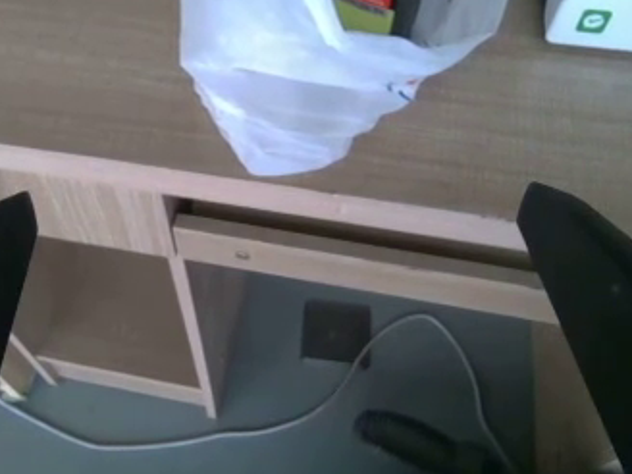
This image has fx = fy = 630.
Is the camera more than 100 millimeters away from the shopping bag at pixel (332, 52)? yes
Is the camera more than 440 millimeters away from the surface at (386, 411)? yes
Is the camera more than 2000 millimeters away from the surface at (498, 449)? no
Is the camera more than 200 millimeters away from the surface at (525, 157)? yes
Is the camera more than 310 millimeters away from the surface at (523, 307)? yes
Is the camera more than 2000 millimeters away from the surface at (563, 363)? no
